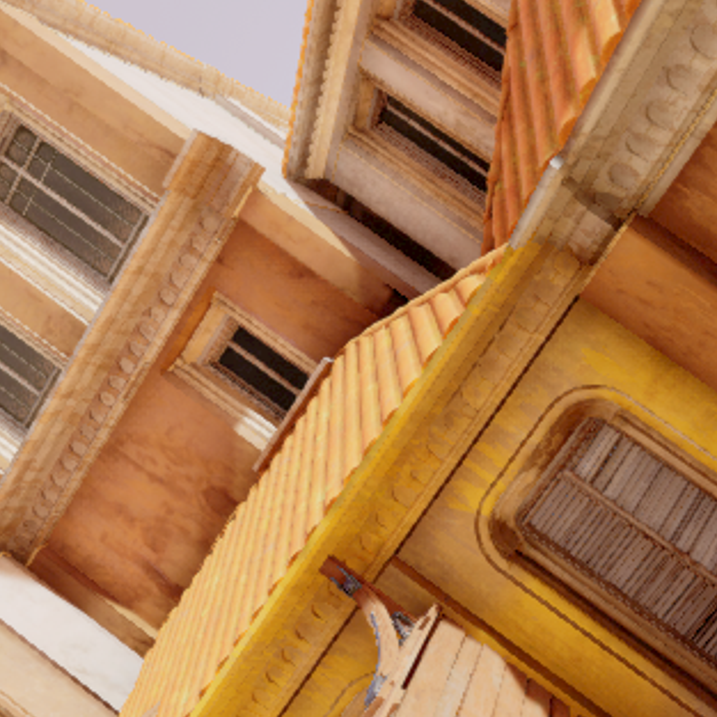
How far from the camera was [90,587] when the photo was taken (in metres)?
9.65

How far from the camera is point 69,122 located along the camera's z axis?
29.5ft

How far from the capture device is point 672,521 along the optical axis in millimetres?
5349

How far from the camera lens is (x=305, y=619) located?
6.13 metres

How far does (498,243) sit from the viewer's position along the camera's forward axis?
515 cm

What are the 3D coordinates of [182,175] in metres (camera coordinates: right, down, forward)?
(-1.73, -1.90, 8.03)

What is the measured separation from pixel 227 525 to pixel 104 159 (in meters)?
4.41

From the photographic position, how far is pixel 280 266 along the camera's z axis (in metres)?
8.48

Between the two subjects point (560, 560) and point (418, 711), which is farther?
point (560, 560)

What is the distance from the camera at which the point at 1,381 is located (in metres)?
10.3

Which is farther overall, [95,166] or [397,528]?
[95,166]

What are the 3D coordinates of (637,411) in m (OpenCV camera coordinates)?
(2.13, 0.40, 5.25)

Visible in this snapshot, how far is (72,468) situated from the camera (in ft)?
31.2

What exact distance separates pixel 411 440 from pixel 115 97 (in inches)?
220

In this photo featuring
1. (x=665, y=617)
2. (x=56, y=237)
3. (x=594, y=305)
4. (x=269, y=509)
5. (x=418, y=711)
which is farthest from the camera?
(x=56, y=237)

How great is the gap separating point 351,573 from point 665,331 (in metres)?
3.02

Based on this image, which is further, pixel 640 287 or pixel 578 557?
pixel 578 557

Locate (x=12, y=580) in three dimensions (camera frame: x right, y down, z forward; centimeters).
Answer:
(-394, 262, 956)

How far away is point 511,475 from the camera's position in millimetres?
5623

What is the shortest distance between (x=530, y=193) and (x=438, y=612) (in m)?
3.32

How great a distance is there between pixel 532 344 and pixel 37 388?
7097 mm

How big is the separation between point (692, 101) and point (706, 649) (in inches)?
167

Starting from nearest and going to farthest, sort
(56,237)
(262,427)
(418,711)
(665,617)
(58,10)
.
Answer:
(418,711)
(665,617)
(262,427)
(56,237)
(58,10)
